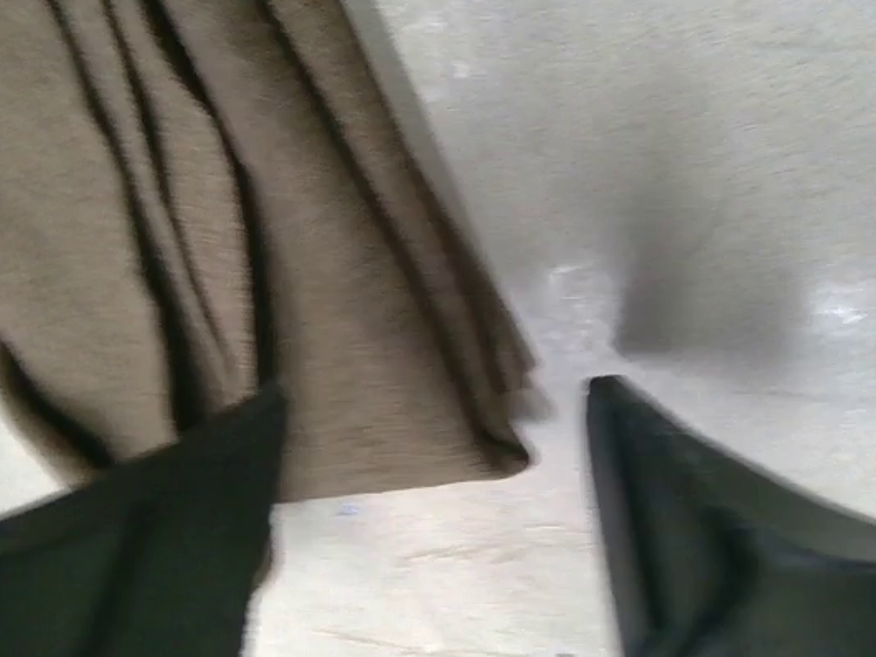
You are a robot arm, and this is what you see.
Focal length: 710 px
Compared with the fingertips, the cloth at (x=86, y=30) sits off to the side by 8.3 cm left.
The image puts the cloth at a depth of 16.1 cm.
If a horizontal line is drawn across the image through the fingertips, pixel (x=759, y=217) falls above it.
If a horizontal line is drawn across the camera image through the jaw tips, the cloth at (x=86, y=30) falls above it.
